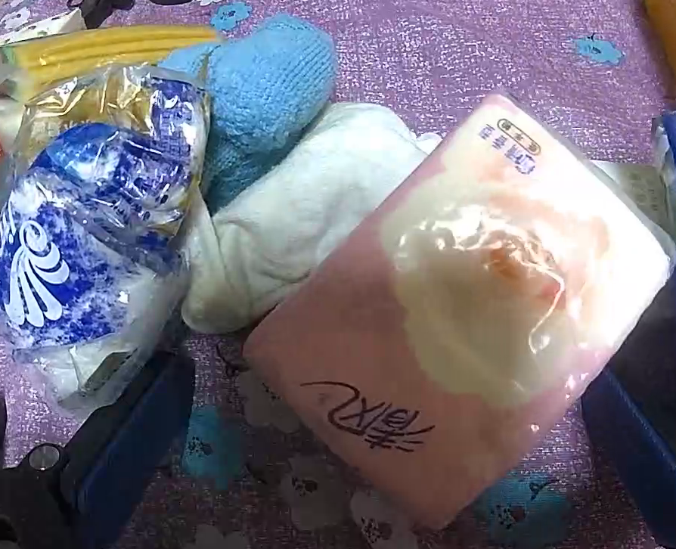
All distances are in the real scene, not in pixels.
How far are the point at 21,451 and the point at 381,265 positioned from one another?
0.390 feet

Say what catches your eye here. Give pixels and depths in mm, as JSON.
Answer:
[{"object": "pink tissue pack", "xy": [449, 302], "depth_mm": 82}, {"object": "worktop", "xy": [449, 29], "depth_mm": 173}]

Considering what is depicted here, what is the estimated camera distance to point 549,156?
8.1cm

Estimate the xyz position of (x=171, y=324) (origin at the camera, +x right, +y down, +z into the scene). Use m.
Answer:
(-0.042, 0.013, 0.113)

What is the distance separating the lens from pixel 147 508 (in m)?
0.10

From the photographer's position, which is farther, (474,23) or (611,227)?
(474,23)

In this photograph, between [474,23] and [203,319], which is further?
[474,23]

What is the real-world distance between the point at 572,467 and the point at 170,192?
113 mm

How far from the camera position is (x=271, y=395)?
0.12 m

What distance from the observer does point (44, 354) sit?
0.305ft

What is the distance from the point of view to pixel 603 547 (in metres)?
0.09

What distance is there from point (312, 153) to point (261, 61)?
0.03 metres

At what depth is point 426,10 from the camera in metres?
0.18

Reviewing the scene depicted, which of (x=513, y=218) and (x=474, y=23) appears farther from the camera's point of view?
(x=474, y=23)

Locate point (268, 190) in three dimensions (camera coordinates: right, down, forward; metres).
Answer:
(-0.016, -0.019, 0.108)

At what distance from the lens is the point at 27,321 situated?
3.48 inches

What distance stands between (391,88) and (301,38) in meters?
0.05

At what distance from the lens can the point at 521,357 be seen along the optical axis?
0.08 metres
